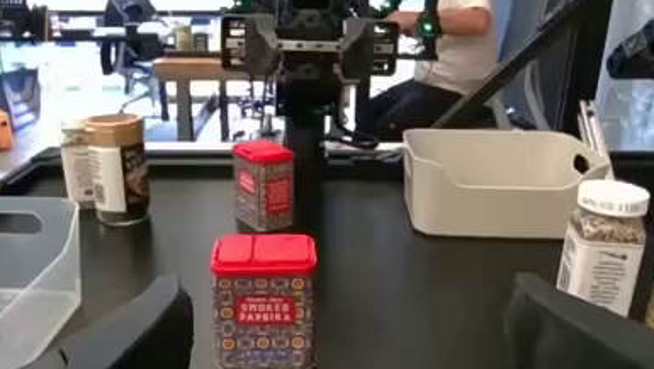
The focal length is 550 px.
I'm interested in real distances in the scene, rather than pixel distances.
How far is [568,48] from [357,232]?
451mm

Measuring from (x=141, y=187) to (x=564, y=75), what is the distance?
581mm

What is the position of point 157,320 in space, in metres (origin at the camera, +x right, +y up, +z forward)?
(-0.026, -0.021, 0.082)

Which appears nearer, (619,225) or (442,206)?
(619,225)

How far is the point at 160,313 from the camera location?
3.33 inches

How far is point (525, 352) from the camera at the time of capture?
98 millimetres

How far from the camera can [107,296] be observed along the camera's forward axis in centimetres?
42.0

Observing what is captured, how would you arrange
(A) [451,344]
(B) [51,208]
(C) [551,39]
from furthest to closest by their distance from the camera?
(C) [551,39] > (B) [51,208] > (A) [451,344]

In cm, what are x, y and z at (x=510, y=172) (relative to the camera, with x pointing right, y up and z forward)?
(22.2, 1.4, 68.3)

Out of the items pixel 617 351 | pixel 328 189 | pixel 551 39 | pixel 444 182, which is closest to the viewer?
pixel 617 351

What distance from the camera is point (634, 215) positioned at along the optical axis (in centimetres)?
36.7

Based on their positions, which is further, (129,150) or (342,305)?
(129,150)

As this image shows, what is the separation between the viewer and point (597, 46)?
0.754m

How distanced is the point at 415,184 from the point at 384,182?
130 millimetres

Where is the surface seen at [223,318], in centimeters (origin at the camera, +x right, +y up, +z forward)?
(-6.6, -8.5, 34.0)

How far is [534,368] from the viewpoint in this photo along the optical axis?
3.74 inches

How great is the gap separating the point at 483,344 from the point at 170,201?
15.02 inches

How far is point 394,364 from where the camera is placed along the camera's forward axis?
13.70 inches

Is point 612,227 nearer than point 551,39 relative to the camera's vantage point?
Yes

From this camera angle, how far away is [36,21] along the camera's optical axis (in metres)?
2.438

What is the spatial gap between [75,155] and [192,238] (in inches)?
6.79

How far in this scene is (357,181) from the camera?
700 millimetres

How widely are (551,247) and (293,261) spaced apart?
30.6 centimetres
